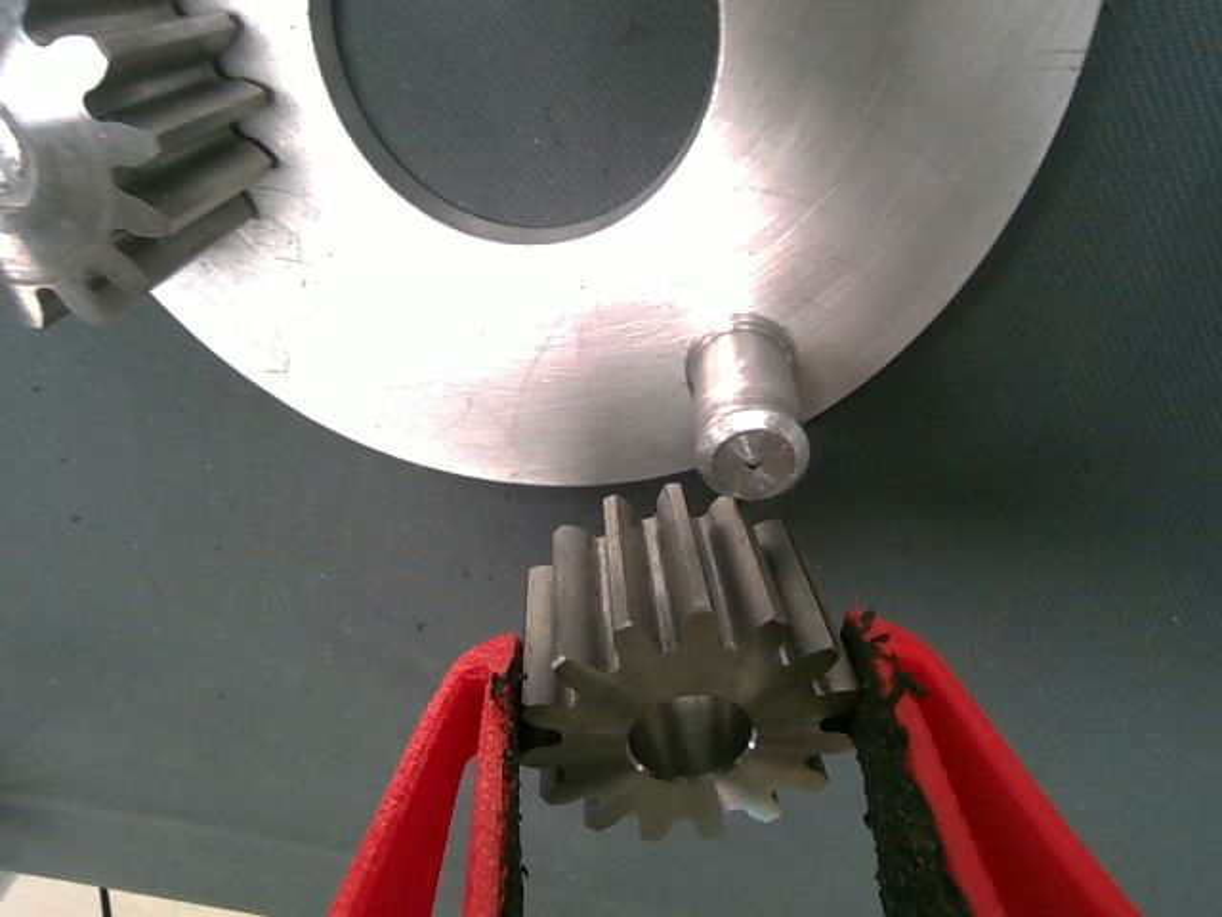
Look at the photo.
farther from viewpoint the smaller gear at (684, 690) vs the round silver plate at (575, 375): round silver plate
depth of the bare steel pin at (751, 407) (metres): 0.09
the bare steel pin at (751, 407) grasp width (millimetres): 14
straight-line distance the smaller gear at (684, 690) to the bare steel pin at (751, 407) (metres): 0.04
